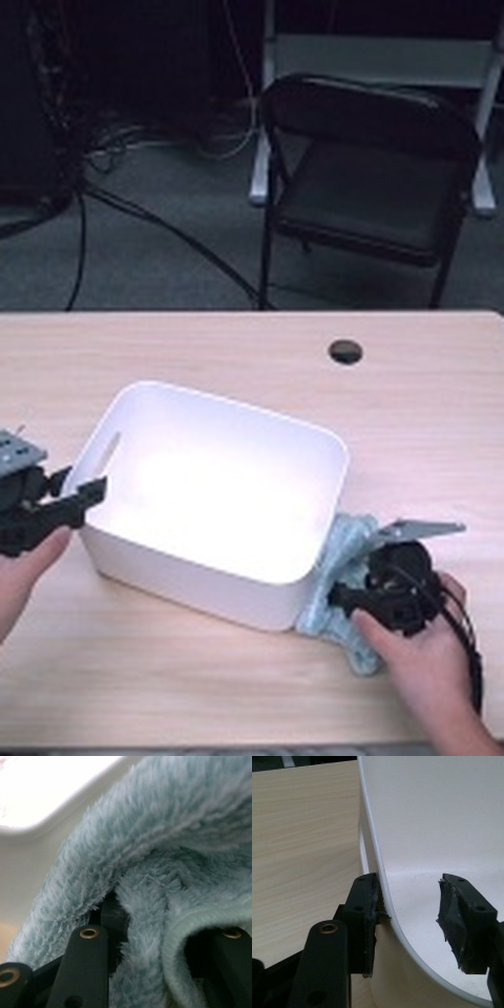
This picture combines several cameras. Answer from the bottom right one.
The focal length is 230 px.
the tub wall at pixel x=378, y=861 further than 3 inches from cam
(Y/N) Y
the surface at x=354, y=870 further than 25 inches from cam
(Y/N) N
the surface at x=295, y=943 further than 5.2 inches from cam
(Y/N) Y
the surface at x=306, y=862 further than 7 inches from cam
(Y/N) Y
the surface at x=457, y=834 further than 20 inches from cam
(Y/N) N
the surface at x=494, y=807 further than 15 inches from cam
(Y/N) N
